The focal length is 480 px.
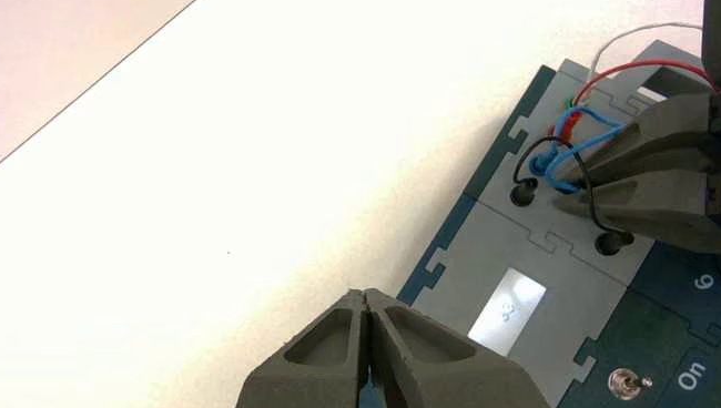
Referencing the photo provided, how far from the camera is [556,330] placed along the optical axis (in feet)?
0.95

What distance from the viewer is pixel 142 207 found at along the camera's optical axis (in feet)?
1.41

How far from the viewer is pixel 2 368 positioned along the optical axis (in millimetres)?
410

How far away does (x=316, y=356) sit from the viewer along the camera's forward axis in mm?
91

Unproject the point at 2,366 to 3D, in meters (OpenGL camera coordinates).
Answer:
(-0.326, -0.148, -0.411)

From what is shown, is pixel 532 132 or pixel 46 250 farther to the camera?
pixel 46 250

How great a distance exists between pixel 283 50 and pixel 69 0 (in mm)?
185

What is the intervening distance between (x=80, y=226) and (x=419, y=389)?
446 mm

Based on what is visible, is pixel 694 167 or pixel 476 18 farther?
pixel 476 18

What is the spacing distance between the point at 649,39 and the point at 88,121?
509 millimetres

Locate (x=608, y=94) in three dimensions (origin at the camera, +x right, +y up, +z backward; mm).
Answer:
(157, 69, -316)

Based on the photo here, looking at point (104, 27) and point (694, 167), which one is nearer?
point (694, 167)

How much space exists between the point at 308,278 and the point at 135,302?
0.16m

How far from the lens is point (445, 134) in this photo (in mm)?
415

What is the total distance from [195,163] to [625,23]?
0.39m

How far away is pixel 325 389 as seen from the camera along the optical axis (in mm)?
78

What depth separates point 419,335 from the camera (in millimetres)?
102

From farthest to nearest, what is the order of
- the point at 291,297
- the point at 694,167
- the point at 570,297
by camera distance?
the point at 291,297
the point at 570,297
the point at 694,167

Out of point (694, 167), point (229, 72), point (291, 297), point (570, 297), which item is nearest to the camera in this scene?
point (694, 167)

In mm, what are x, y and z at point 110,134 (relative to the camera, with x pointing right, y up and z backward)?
(-241, 67, -452)

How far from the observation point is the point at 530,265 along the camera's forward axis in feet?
0.98

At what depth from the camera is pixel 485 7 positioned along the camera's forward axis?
437 millimetres

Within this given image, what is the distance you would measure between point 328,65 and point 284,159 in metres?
0.10
